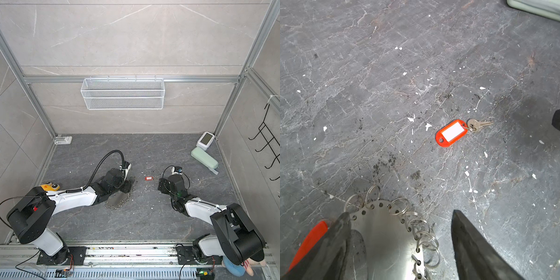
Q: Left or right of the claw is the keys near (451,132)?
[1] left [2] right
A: 2
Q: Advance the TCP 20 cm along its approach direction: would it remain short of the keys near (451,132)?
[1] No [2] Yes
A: 1
